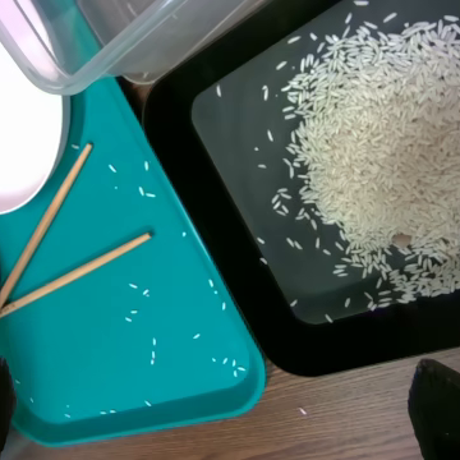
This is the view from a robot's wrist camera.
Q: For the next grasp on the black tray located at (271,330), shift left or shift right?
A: right
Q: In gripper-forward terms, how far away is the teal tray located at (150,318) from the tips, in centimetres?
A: 18.9
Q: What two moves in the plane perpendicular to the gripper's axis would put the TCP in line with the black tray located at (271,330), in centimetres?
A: right 4.0; down 10.4
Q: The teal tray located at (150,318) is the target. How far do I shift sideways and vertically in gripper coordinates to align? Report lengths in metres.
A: left 0.047; down 0.125
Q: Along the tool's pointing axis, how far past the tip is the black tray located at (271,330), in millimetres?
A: 151
